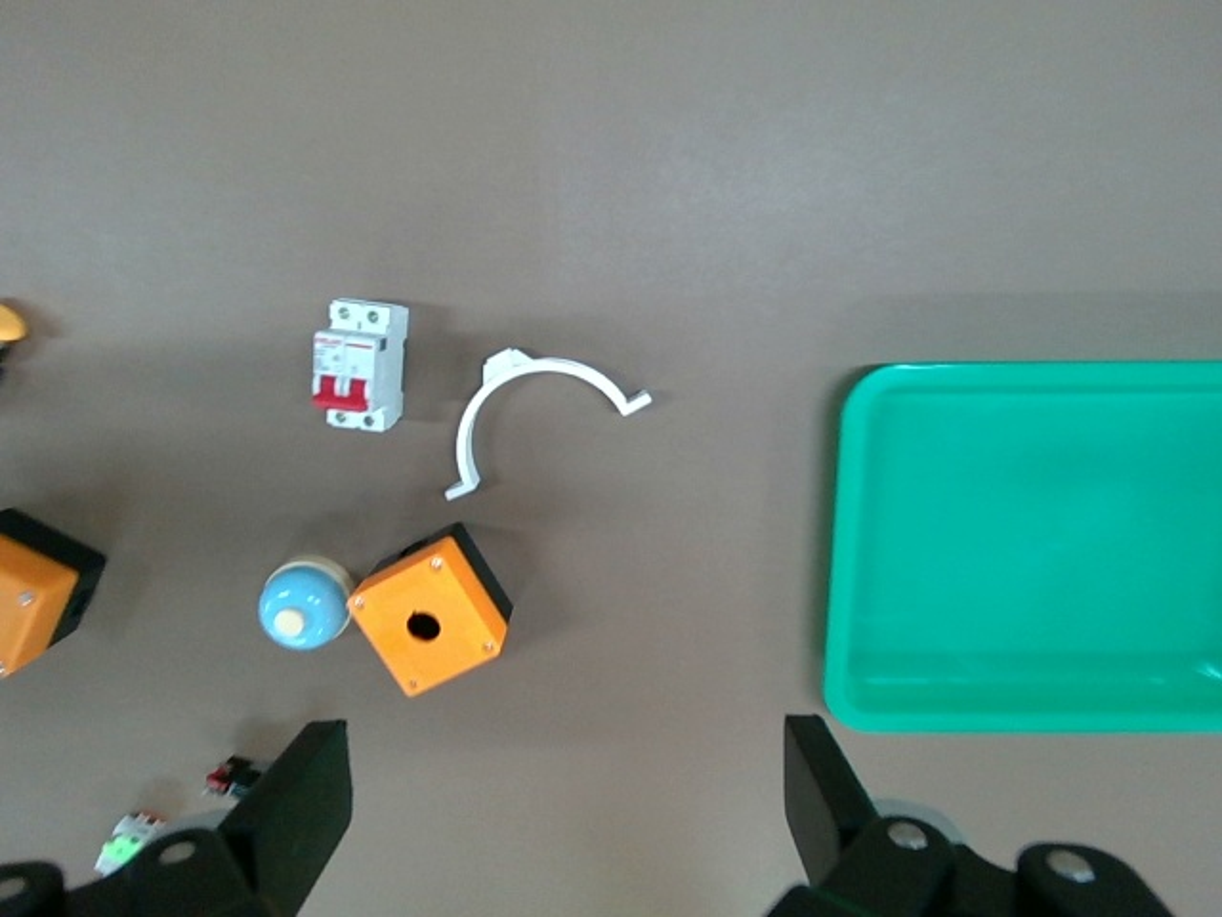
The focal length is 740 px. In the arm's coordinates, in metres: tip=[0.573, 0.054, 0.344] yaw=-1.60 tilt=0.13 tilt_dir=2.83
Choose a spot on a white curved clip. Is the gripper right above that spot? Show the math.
White curved clip: at (510, 363)
Going straight down, the gripper lands at: (612, 428)
Gap right in the image ≈ -0.064 m
Gap up in the image ≈ 0.046 m
Image right, in the arm's axes = (cos(yaw), sin(yaw)) = (cos(-1.60), sin(-1.60)) = (-0.029, -1.000)
Image up, in the arm's axes = (-sin(yaw), cos(yaw)) = (1.000, -0.029)
Move = gap right · image right + gap up · image up = -0.064 · (-0.029, -1.000) + 0.046 · (1.000, -0.029) = (0.048, 0.063) m
Target = tip + move = (0.573, 0.054) + (0.048, 0.063) = (0.621, 0.117) m
Length of the move = √(0.048² + 0.063²) = 0.079 m
Lined up (within 0.02 m)? 0.079 ≥ 0.02, so no
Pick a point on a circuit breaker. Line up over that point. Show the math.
Circuit breaker: at (358, 352)
Going straight down, the gripper lands at: (612, 428)
Gap right in the image ≈ -0.145 m
Gap up in the image ≈ 0.059 m
Image right, in the arm's axes = (cos(yaw), sin(yaw)) = (cos(-1.60), sin(-1.60)) = (-0.029, -1.000)
Image up, in the arm's axes = (-sin(yaw), cos(yaw)) = (1.000, -0.029)
Move = gap right · image right + gap up · image up = -0.145 · (-0.029, -1.000) + 0.059 · (1.000, -0.029) = (0.063, 0.143) m
Target = tip + move = (0.573, 0.054) + (0.063, 0.143) = (0.636, 0.197) m
Length of the move = √(0.063² + 0.143²) = 0.156 m
Lined up before the move (within 0.02 m)? 0.156 ≥ 0.02, so no
